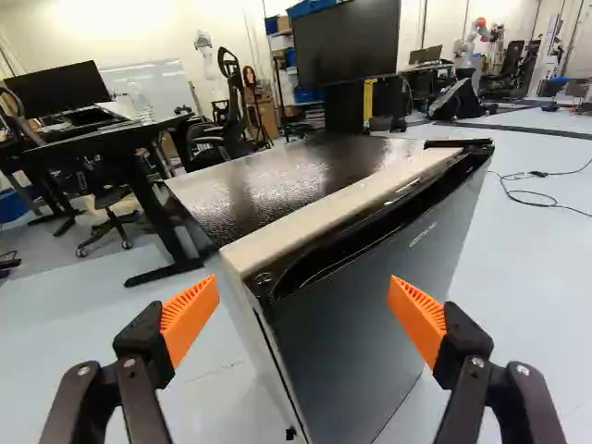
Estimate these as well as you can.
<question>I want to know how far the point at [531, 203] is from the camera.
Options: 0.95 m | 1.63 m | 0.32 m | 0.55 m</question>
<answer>1.63 m</answer>
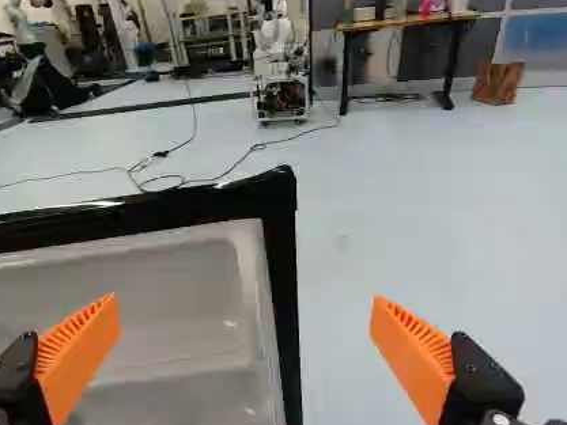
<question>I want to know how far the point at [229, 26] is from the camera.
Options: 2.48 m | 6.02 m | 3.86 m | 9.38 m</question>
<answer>6.02 m</answer>
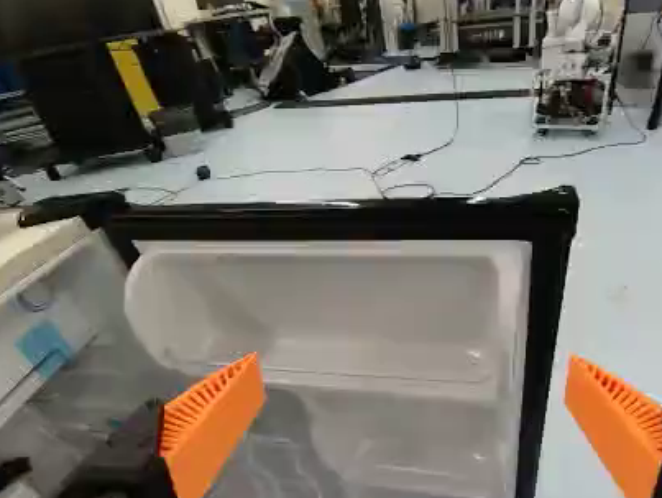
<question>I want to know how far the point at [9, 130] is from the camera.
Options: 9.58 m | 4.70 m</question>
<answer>4.70 m</answer>
